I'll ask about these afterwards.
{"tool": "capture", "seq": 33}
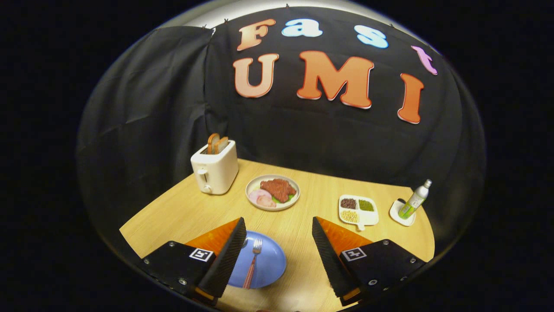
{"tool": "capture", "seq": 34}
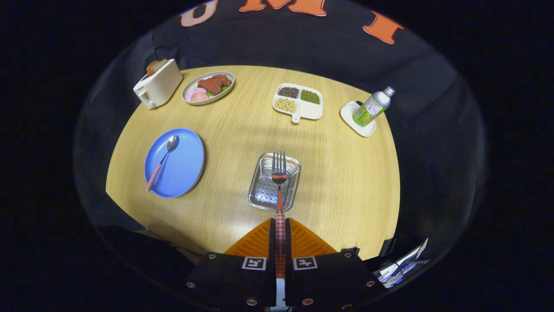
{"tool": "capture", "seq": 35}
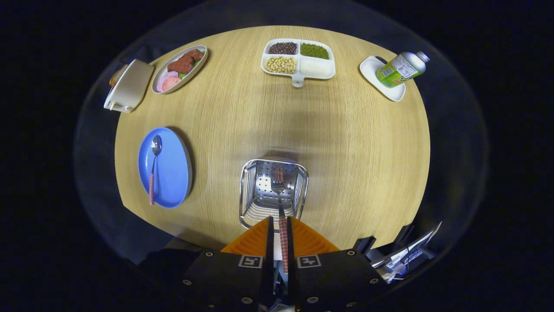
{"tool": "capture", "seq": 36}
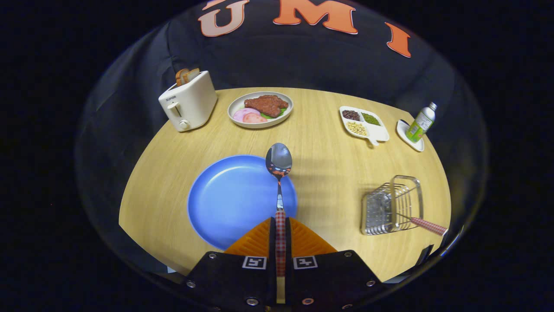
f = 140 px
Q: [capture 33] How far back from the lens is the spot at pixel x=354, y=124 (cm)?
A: 60.5 cm.
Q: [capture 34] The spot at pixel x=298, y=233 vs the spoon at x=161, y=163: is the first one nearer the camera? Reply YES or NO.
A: YES.
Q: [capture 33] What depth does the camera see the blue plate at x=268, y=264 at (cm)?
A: 24.7 cm.
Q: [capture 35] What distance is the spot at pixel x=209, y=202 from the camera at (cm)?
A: 26.2 cm.
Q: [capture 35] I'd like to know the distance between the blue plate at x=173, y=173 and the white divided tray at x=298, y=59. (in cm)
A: 39.4 cm.
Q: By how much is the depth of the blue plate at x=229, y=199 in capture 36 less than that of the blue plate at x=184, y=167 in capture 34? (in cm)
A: 5.2 cm.
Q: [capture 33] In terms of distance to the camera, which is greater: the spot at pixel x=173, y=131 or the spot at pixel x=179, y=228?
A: The spot at pixel x=173, y=131.
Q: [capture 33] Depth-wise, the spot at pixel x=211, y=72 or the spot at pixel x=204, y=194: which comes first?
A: The spot at pixel x=204, y=194.
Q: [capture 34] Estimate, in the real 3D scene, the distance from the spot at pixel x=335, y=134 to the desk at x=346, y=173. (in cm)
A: 13.3 cm.
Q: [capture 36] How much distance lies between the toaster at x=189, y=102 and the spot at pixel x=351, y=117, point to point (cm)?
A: 47.7 cm.
